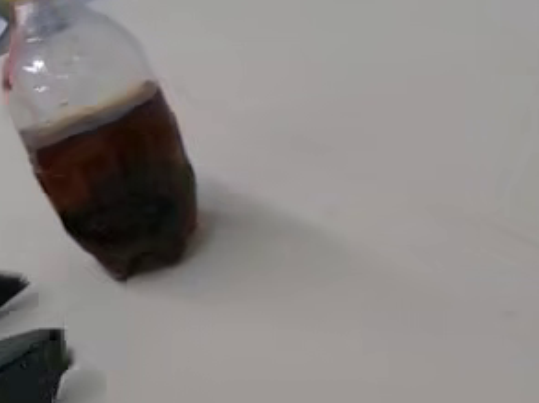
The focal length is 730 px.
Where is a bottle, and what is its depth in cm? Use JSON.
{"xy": [87, 102], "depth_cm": 31.3}
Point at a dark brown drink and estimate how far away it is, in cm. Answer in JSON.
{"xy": [116, 175], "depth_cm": 33.1}
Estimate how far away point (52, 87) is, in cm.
31.1
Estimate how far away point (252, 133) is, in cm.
45.1
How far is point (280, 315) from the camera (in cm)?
33.1
